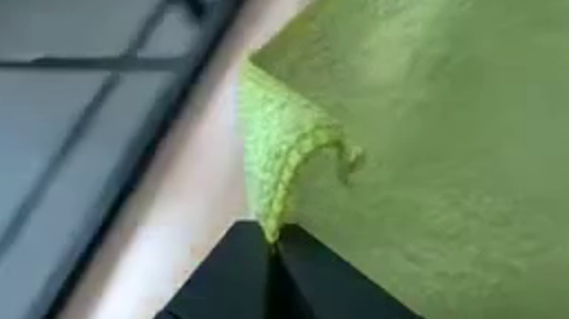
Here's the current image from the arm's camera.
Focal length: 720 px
Estimate the distance between the camera and the point at x=52, y=153. In m, please. 2.27 m
What's the depth of the point at x=21, y=23 in this frame in m? 3.00 m
Calculate the distance from the point at x=52, y=198 to the point at x=184, y=105. In m, please. 1.65 m
closer to camera: the point at x=122, y=3 or the point at x=191, y=1? the point at x=191, y=1
Could you estimate how far the point at x=477, y=229 is from the camera in m? 0.16 m
